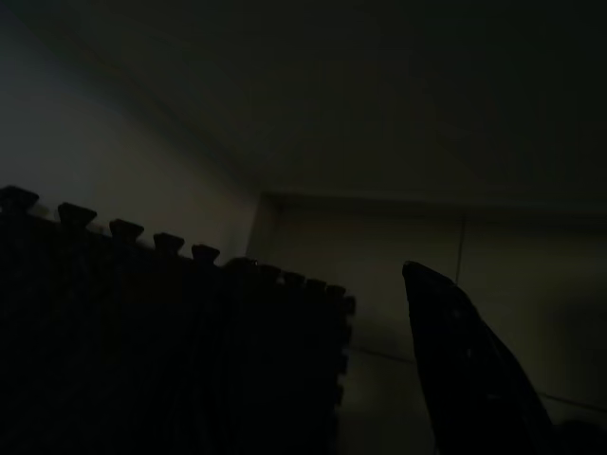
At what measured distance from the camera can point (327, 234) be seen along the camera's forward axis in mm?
795

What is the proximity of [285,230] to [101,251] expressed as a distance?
0.450 metres

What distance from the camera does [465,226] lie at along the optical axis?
0.698m

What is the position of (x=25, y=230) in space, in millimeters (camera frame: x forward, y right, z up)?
(370, -275, -3)

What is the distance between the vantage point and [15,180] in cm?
39.6

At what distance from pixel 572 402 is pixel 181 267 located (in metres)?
0.599

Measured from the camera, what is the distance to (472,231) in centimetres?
68.9

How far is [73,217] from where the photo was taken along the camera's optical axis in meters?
0.416

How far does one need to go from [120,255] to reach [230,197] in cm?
33.1

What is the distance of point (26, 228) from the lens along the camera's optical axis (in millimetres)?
372

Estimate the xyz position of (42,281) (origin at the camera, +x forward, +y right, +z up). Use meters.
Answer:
(0.367, -0.256, -0.052)

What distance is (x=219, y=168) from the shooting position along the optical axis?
2.338ft

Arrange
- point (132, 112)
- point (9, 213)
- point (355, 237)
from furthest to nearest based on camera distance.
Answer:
point (355, 237), point (132, 112), point (9, 213)

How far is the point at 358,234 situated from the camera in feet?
2.533

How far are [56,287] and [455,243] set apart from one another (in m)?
0.616

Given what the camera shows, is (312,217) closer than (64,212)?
No

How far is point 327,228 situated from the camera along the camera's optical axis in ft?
2.618

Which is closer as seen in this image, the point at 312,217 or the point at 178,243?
the point at 178,243

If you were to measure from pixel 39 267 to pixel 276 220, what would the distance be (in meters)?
0.519

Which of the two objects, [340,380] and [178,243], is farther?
[340,380]

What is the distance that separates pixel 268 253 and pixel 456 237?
38.3 cm

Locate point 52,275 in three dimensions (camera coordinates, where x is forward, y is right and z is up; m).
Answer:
(0.376, -0.251, -0.047)

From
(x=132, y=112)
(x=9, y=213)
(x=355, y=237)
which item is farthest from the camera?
(x=355, y=237)
